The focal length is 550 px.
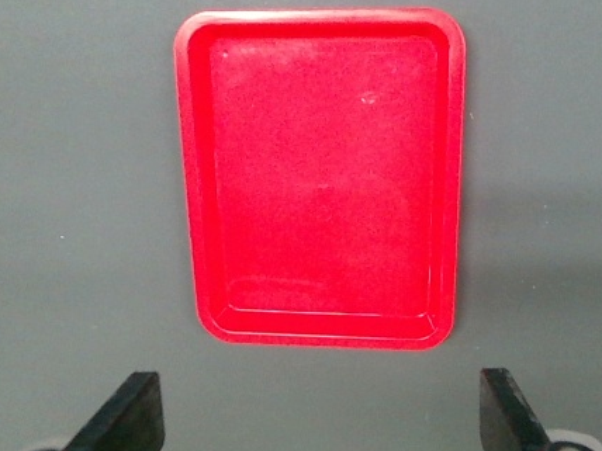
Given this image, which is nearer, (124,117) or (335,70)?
(335,70)

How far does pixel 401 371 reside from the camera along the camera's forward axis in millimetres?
598

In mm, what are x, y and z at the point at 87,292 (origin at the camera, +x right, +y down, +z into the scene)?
(-236, 75, 639)

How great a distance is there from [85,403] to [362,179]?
1.426 ft

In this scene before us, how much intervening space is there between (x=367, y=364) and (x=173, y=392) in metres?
0.231

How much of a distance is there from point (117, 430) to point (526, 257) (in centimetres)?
48.6

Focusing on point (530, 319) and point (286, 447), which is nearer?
point (530, 319)

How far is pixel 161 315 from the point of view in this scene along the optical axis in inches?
24.84

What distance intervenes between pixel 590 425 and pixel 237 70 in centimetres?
53.1

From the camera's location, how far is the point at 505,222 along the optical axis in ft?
1.731

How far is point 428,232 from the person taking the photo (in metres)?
0.544

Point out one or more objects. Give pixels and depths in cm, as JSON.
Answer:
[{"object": "red tray", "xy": [321, 177], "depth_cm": 54.9}]

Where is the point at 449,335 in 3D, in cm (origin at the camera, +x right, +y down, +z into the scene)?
(15.9, 11.7, 57.4)

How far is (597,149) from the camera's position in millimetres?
490

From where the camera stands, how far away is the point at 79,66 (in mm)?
561

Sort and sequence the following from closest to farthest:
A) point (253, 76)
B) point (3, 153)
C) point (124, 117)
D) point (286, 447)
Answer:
point (253, 76) < point (124, 117) < point (3, 153) < point (286, 447)

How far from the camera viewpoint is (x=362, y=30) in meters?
0.493

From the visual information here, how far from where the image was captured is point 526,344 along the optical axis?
1.844 feet
